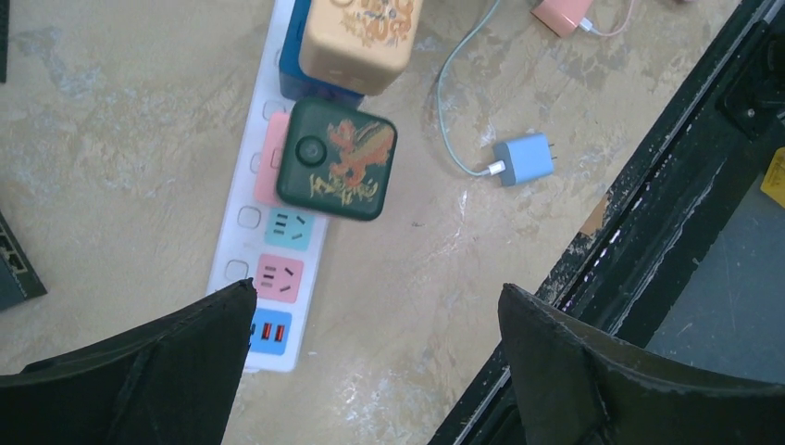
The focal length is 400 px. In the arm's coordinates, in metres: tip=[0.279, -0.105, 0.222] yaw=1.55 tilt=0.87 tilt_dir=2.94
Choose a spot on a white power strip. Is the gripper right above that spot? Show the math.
White power strip: pixel (279, 234)
Spot straight below the gripper: (337, 255)
Offset right in the image ≈ -0.047 m
Offset up in the image ≈ 0.018 m
Image right, in the arm's axes = (cos(yaw), sin(yaw)) = (cos(1.55), sin(1.55)) = (0.021, 1.000)
Image up, in the arm's axes = (-sin(yaw), cos(yaw)) = (-1.000, 0.021)
Move = offset right · image right + offset up · image up = -0.047 · (0.021, 1.000) + 0.018 · (-1.000, 0.021) = (-0.019, -0.047) m
Target = tip + move = (0.279, -0.105) + (-0.019, -0.047) = (0.260, -0.152) m
Distance to move = √((-0.019)² + (-0.047)²) = 0.051 m
Lined up (within 0.02 m)? 0.051 ≥ 0.02, so no
